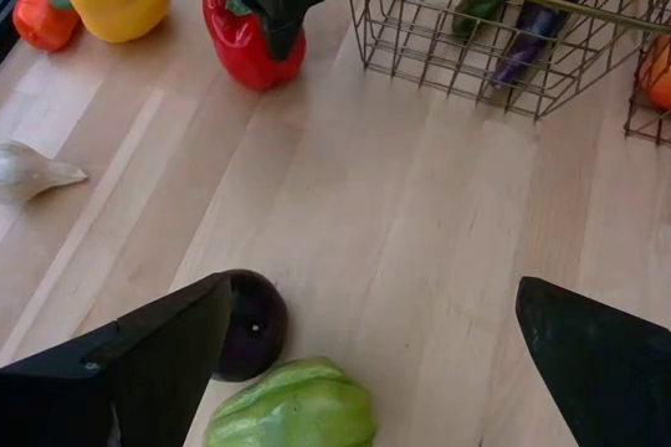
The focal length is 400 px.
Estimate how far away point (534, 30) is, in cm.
32.7
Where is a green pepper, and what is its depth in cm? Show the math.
Location: (295, 404)
Edge pixels: (223, 402), (372, 402)
Size in the image = 372 − 223 = 149 px
Actual size ≈ 8.6 cm
Distance from the camera = focal length × actual size ÷ size in the image = 400 × 8.6 ÷ 149 = 23.1 cm
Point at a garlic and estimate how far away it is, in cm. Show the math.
Location: (15, 168)
Edge pixels: (15, 203), (37, 152)
Size in the image = √((37 − 15)² + (203 − 152)²) = 56 px
Actual size ≈ 4.0 cm
Distance from the camera = focal length × actual size ÷ size in the image = 400 × 4.0 ÷ 56 = 28.6 cm
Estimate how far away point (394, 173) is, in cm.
31.8
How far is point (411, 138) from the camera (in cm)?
32.8
